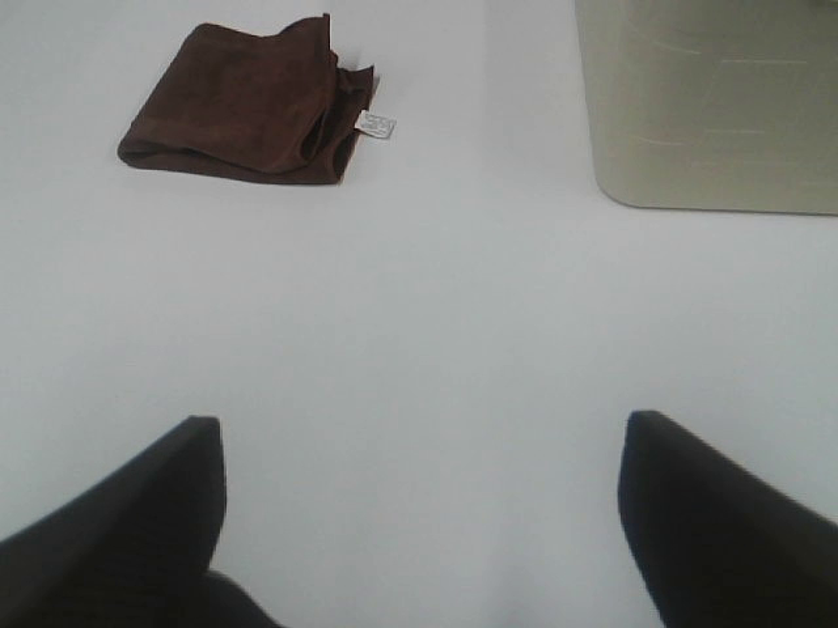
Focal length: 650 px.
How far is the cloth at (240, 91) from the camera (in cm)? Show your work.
Actual size: about 17.5 cm
Endpoints: (159, 82), (366, 107)
Apparent size = sqrt((366 - 159)^2 + (107 - 82)^2) = 209 px
Distance = focal length * actual size / apparent size = 650 * 17.5 / 209 = 54.4 cm
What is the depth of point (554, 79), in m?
0.567
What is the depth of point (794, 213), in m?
0.467
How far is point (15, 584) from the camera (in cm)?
6.8
